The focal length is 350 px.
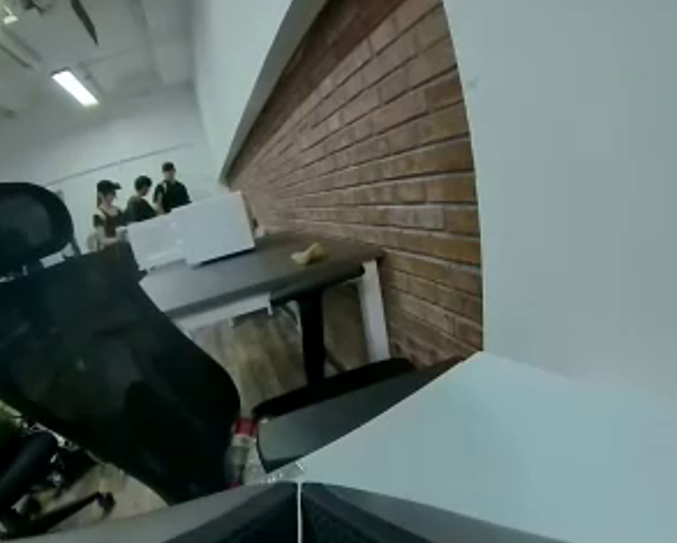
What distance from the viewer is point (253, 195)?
2.873m

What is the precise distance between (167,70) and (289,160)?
346.5 centimetres

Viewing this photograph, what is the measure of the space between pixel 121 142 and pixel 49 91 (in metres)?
1.126

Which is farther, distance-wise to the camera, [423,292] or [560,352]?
[423,292]

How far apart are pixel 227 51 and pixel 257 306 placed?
1.411m

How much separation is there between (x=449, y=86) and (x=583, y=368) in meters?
0.518

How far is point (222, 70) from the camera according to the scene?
1811mm

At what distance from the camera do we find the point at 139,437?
473mm

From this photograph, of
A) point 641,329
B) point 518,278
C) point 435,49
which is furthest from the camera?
point 435,49

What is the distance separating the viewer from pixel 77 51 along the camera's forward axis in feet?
8.332

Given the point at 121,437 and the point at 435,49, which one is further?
the point at 435,49

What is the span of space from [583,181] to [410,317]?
0.724 m

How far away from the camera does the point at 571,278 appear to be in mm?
250

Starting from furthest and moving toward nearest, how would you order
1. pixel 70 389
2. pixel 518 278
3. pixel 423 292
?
pixel 423 292 → pixel 70 389 → pixel 518 278

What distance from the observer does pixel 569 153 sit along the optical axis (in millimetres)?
227

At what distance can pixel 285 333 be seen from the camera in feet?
7.974

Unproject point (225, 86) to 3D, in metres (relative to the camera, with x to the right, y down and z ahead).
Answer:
(-0.641, -1.090, 1.879)

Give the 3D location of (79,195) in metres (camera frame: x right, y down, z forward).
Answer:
(-3.353, -1.080, 3.894)

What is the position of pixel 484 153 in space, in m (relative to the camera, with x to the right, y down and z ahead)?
(0.136, -0.111, 0.312)

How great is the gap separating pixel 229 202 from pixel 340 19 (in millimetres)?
814

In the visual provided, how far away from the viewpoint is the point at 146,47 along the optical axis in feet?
10.314

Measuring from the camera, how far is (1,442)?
2.171ft

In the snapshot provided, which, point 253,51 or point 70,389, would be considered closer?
point 70,389
